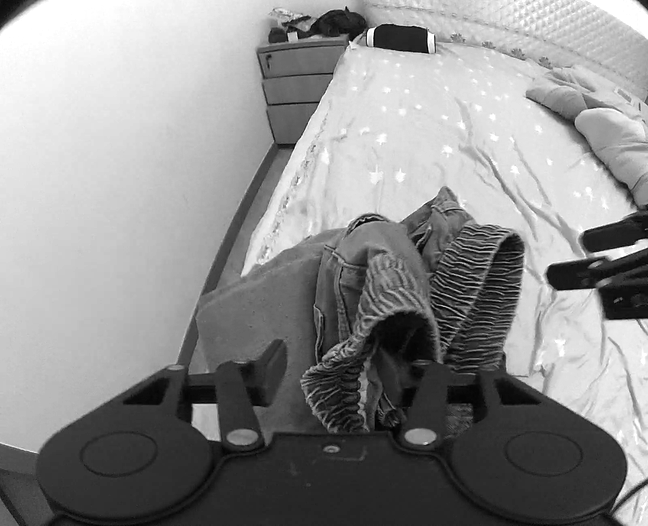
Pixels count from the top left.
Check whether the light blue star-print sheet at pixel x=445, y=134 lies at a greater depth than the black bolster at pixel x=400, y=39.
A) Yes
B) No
B
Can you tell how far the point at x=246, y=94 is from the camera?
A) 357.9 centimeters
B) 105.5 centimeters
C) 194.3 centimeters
B
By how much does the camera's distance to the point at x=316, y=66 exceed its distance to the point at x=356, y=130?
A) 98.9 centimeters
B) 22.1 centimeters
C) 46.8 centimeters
C
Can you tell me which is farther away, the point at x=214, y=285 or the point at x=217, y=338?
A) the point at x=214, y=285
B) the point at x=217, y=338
A
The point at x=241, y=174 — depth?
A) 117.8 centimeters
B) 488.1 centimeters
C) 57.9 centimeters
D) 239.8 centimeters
A
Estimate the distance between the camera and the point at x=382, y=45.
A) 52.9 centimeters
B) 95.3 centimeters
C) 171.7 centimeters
B
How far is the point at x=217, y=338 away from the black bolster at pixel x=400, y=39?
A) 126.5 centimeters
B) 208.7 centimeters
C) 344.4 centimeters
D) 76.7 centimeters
A
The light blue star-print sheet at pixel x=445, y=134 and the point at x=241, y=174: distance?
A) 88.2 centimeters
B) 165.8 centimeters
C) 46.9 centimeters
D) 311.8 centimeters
A
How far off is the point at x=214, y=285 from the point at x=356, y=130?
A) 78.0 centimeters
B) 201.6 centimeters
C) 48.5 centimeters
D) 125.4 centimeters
A
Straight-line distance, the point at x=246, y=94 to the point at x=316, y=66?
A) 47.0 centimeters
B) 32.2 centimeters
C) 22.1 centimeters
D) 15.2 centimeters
B
